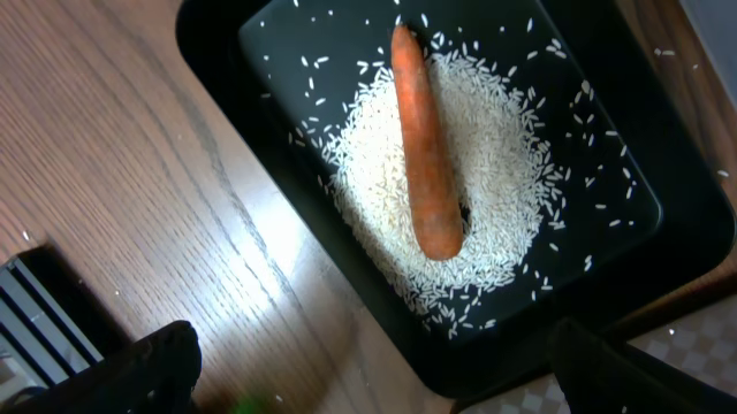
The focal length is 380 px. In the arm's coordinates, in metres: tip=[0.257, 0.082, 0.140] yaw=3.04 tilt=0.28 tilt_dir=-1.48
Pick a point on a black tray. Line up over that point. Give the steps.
Black tray: pixel (656, 259)
Going straight down, the gripper lands at: (382, 218)
Error right in the picture ~ 0.163 m
Error up in the picture ~ -0.018 m
Picture right, in the arm's axes = (cos(yaw), sin(yaw)) = (cos(3.04), sin(3.04)) = (-0.995, 0.101)
Picture up, in the arm's axes = (-sin(yaw), cos(yaw)) = (-0.101, -0.995)
Move = error right * picture right + error up * picture up = 0.163 * (-0.995, 0.101) + (-0.018) * (-0.101, -0.995) = (-0.160, 0.034) m
New position = tip + move = (0.257, 0.082) + (-0.160, 0.034) = (0.097, 0.116) m
Distance to move = sqrt((-0.160)**2 + 0.034**2) = 0.164 m
Lined up already (within 0.02 m)? 0.164 >= 0.02, so no
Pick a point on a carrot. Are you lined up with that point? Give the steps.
Carrot: pixel (431, 182)
Going straight down, the gripper lands at: (382, 218)
Error right in the picture ~ 0.027 m
Error up in the picture ~ 0.027 m
Picture right, in the arm's axes = (cos(yaw), sin(yaw)) = (cos(3.04), sin(3.04)) = (-0.995, 0.101)
Picture up, in the arm's axes = (-sin(yaw), cos(yaw)) = (-0.101, -0.995)
Move = error right * picture right + error up * picture up = 0.027 * (-0.995, 0.101) + 0.027 * (-0.101, -0.995) = (-0.030, -0.024) m
New position = tip + move = (0.257, 0.082) + (-0.030, -0.024) = (0.227, 0.058) m
Distance to move = sqrt((-0.030)**2 + (-0.024)**2) = 0.038 m
Lined up (within 0.02 m)? 0.038 >= 0.02, so no
